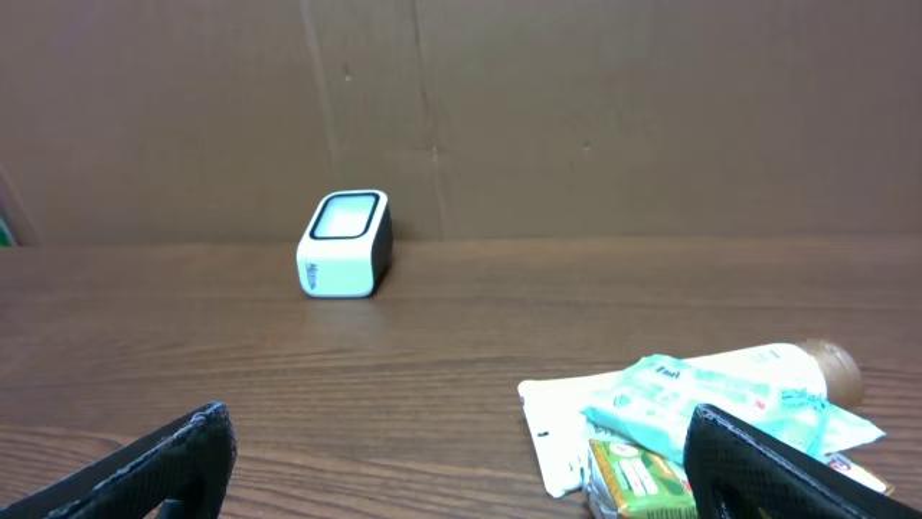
* **Up or down in image to aim the jaws at the green packet at (638, 489):** down
* **the green packet at (638, 489) along-axis offset from fingertips:** 8.5 centimeters
* **the green packet at (638, 489) lateral offset from the gripper axis:** 8.7 centimeters right
